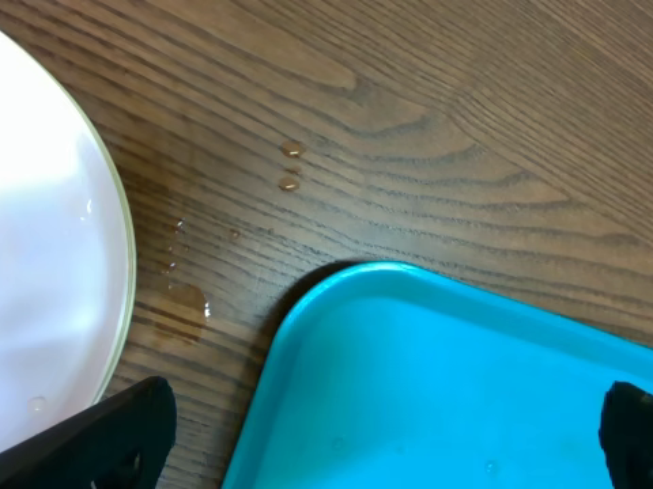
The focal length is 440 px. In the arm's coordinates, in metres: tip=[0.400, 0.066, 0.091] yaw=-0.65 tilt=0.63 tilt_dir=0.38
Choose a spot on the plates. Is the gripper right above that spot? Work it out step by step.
Plates: pixel (19, 258)
Spot straight below the gripper: (307, 341)
Gap right in the image ≈ -0.100 m
Gap up in the image ≈ 0.032 m
Image right, in the arm's axes = (cos(yaw), sin(yaw)) = (cos(-0.65), sin(-0.65)) = (0.796, -0.605)
Image up, in the arm's axes = (-sin(yaw), cos(yaw)) = (0.605, 0.796)
Move = gap right · image right + gap up · image up = -0.100 · (0.796, -0.605) + 0.032 · (0.605, 0.796) = (-0.060, 0.086) m
Target = tip + move = (0.400, 0.066) + (-0.060, 0.086) = (0.340, 0.152) m
Distance to move = √((-0.060)² + 0.086²) = 0.105 m
Lined up (within 0.02 m)? 0.105 ≥ 0.02, so no
